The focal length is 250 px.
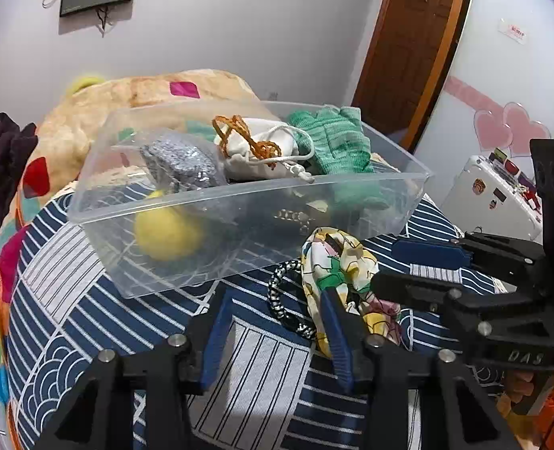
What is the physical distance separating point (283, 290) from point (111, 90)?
0.697m

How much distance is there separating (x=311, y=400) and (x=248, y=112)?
258 mm

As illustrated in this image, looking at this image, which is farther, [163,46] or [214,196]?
[163,46]

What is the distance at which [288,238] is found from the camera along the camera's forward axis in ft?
0.517

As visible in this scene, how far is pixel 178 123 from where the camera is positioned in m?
0.217

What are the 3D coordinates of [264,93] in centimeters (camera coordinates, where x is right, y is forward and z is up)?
(-9.1, 164.7, 98.3)

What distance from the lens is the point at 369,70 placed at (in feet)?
5.830

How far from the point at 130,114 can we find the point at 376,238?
264 mm

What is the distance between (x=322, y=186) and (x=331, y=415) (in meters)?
0.132

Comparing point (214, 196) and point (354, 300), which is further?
point (354, 300)

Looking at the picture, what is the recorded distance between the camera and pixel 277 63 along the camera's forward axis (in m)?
1.504

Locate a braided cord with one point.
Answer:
(283, 293)

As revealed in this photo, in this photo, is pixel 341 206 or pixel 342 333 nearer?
pixel 342 333

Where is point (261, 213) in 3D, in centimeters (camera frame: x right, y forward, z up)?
(-0.8, 12.8, 0.6)

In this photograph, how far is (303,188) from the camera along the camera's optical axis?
0.419 feet

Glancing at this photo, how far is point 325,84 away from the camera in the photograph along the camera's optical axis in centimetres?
188.8

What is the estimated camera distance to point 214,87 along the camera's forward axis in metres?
0.654

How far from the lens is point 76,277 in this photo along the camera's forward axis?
0.129 metres
